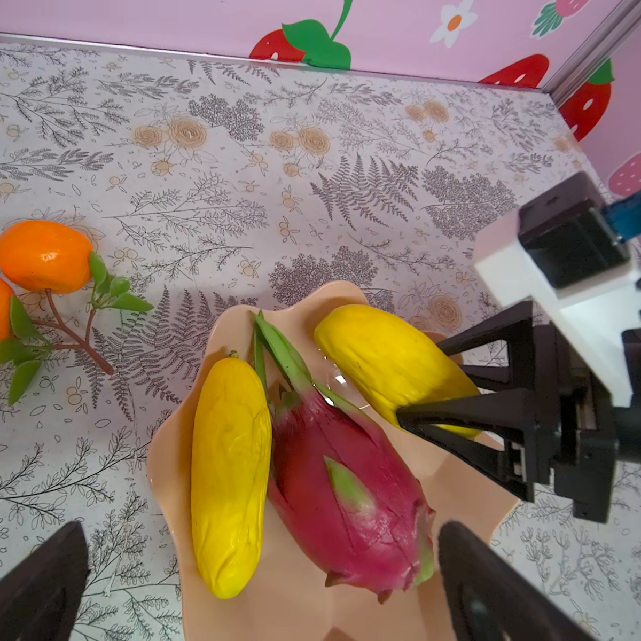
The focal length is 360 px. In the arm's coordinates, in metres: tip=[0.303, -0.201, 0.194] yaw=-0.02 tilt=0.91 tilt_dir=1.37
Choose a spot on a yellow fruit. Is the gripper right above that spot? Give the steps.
Yellow fruit: at (232, 439)
Going straight down, the gripper lands at: (219, 524)
Offset right in the image ≈ 0.005 m
Offset up in the image ≈ 0.039 m
Image right, in the arm's axes = (cos(yaw), sin(yaw)) = (cos(-0.02), sin(-0.02)) = (1.000, -0.020)
Image up, in the arm's axes = (-sin(yaw), cos(yaw)) = (0.020, 1.000)
Move = offset right * image right + offset up * image up = 0.005 * (1.000, -0.020) + 0.039 * (0.020, 1.000) = (0.006, 0.039) m
Target = tip + move = (0.303, -0.201) + (0.006, 0.039) = (0.309, -0.162) m
Length of the move = sqrt(0.006^2 + 0.039^2) = 0.039 m
Lined up (within 0.02 m)? 0.039 >= 0.02, so no
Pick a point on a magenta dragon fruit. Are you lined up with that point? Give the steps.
Magenta dragon fruit: at (342, 490)
Going straight down, the gripper lands at: (219, 524)
Offset right in the image ≈ 0.067 m
Offset up in the image ≈ 0.014 m
Image right, in the arm's axes = (cos(yaw), sin(yaw)) = (cos(-0.02), sin(-0.02)) = (1.000, -0.020)
Image up, in the arm's axes = (-sin(yaw), cos(yaw)) = (0.020, 1.000)
Move = offset right * image right + offset up * image up = 0.067 * (1.000, -0.020) + 0.014 * (0.020, 1.000) = (0.067, 0.013) m
Target = tip + move = (0.303, -0.201) + (0.067, 0.013) = (0.370, -0.188) m
Length of the move = sqrt(0.067^2 + 0.013^2) = 0.068 m
Lined up (within 0.02 m)? 0.068 >= 0.02, so no
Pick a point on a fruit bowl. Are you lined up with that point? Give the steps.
Fruit bowl: at (286, 606)
Going straight down, the gripper lands at: (219, 524)
Offset right in the image ≈ 0.052 m
Offset up in the image ≈ -0.048 m
Image right, in the arm's axes = (cos(yaw), sin(yaw)) = (cos(-0.02), sin(-0.02)) = (1.000, -0.020)
Image up, in the arm's axes = (-sin(yaw), cos(yaw)) = (0.020, 1.000)
Move = offset right * image right + offset up * image up = 0.052 * (1.000, -0.020) + (-0.048) * (0.020, 1.000) = (0.051, -0.049) m
Target = tip + move = (0.303, -0.201) + (0.051, -0.049) = (0.354, -0.250) m
Length of the move = sqrt(0.051^2 + (-0.049)^2) = 0.071 m
Lined up (within 0.02 m)? 0.071 >= 0.02, so no
